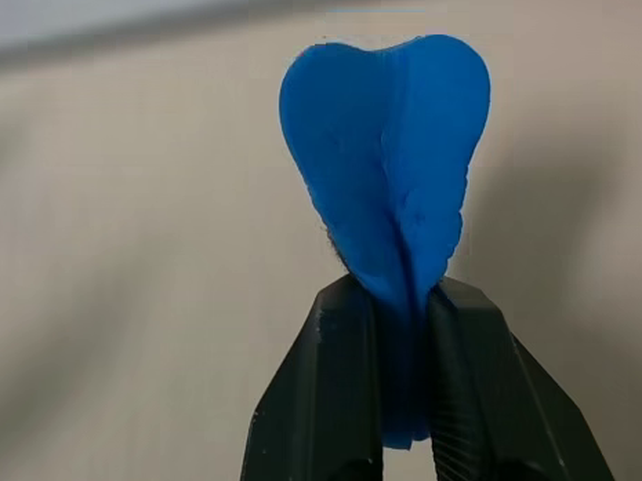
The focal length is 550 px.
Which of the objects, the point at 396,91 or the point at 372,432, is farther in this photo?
the point at 396,91

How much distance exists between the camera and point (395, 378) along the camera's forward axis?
8.6 cm

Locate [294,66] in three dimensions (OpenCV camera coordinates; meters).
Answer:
(-0.005, -0.030, 0.093)

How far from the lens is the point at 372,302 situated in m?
0.08

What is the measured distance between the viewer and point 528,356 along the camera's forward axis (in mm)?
71

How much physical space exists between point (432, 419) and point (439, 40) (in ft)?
0.21

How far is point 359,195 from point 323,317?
0.072ft

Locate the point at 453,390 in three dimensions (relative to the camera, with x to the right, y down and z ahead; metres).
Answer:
(0.017, 0.019, 0.070)

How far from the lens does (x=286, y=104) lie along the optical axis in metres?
0.09

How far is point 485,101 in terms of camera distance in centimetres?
9.4

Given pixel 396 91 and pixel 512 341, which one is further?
pixel 396 91

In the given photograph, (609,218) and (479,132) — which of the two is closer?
(479,132)

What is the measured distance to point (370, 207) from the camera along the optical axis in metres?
0.09

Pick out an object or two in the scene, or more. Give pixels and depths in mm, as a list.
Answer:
- eraser [388,166]: 90 mm

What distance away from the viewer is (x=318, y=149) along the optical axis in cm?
9.0

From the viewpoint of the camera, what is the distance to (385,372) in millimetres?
86

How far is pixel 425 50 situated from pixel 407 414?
0.06m

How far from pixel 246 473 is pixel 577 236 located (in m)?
0.11
